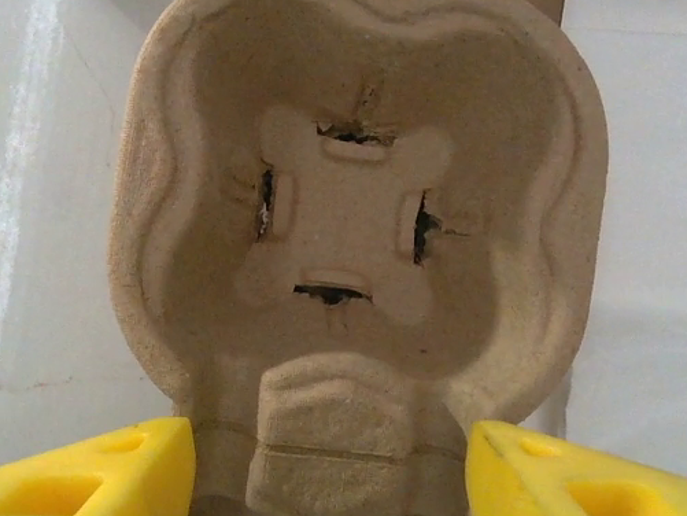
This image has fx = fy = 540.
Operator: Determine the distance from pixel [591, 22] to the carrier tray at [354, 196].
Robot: 90 millimetres
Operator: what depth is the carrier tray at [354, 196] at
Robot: 153 millimetres
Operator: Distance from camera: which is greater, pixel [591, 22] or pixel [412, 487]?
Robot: pixel [591, 22]
